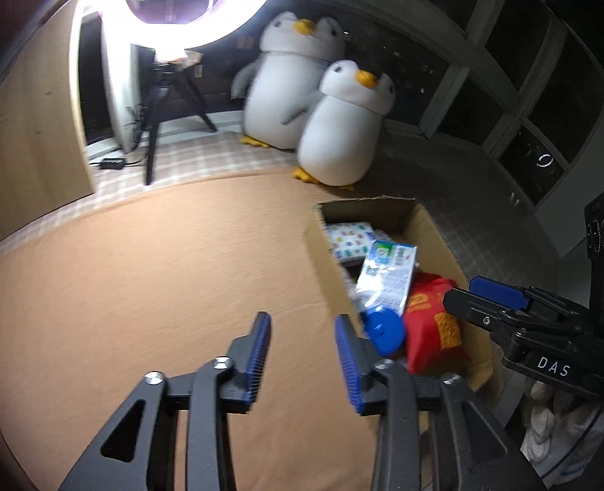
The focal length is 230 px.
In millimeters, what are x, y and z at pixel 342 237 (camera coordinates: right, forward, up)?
(48, 274, 24)

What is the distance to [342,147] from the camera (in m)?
0.292

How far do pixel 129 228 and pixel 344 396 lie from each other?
1.127 ft

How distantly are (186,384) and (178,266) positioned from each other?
0.213m

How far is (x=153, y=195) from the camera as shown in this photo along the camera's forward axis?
0.294 metres

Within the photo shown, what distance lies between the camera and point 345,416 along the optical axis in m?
0.201

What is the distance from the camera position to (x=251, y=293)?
0.254m

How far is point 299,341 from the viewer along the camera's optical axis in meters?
0.237

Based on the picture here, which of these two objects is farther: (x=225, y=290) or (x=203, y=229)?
(x=203, y=229)

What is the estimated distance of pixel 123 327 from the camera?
0.638 ft

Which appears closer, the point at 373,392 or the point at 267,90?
the point at 373,392

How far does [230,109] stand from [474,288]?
534 mm

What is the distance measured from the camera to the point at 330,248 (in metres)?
0.241

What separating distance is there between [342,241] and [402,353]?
14.3 cm

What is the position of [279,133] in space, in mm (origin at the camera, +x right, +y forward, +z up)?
(-40, 379, 223)

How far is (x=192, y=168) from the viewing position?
1.132 ft
